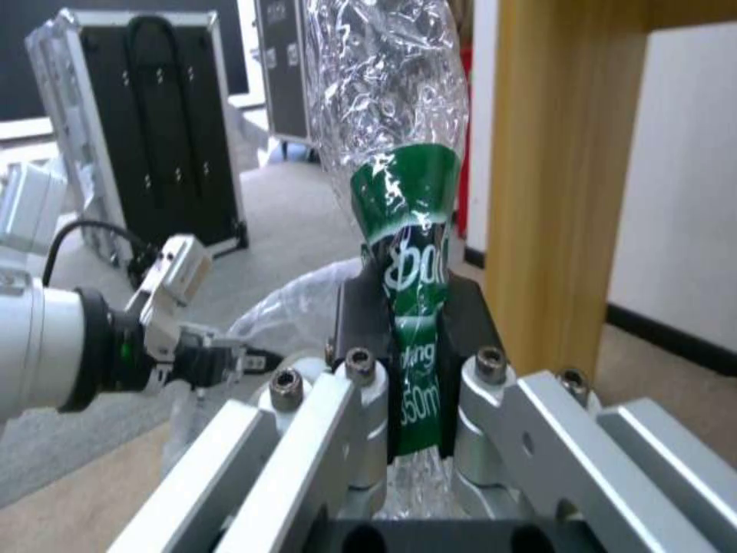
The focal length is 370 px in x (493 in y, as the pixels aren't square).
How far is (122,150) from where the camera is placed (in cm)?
119.1

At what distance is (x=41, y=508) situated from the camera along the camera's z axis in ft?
2.294

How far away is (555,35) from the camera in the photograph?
0.431 m

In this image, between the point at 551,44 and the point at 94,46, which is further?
the point at 94,46

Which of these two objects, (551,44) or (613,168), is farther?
(613,168)

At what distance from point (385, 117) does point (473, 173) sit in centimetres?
122.6

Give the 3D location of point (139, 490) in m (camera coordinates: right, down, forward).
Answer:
(-0.445, 0.309, 0.710)

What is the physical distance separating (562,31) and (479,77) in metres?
0.778

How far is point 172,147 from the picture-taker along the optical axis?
1.291 metres

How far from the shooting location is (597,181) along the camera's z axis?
581 millimetres

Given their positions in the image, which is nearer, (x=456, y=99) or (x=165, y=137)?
(x=456, y=99)

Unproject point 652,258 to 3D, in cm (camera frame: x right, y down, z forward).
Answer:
(69.3, -3.6, 89.4)

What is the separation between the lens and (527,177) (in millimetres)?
464

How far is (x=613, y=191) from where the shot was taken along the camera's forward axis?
0.626 m

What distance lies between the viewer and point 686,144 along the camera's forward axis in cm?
79.6

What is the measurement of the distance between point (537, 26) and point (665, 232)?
0.696 meters

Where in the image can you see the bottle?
(400, 223)

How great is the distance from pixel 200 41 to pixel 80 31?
0.336 metres
